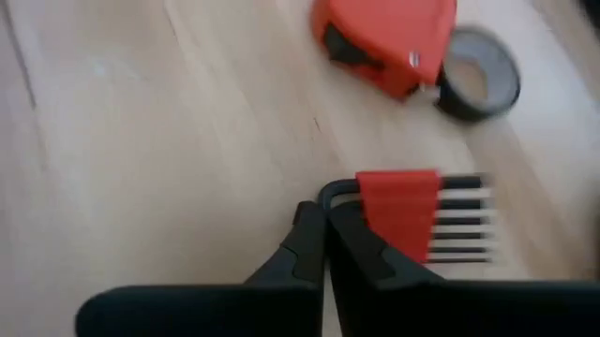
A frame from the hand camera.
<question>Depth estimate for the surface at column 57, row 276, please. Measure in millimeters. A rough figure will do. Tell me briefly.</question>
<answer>About 84 mm from the camera.</answer>
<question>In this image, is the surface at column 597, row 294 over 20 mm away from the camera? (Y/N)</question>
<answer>Y</answer>
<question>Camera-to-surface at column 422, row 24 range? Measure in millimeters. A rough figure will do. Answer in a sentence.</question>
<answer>The depth is 116 mm.</answer>
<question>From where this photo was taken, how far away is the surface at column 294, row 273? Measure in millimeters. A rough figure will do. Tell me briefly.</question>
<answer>62 mm or so.</answer>
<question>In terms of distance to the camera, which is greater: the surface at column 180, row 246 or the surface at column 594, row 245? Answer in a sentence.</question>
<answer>It would be the surface at column 594, row 245.</answer>
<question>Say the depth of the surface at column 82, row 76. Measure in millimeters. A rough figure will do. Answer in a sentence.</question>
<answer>The camera is 94 mm from the surface at column 82, row 76.</answer>
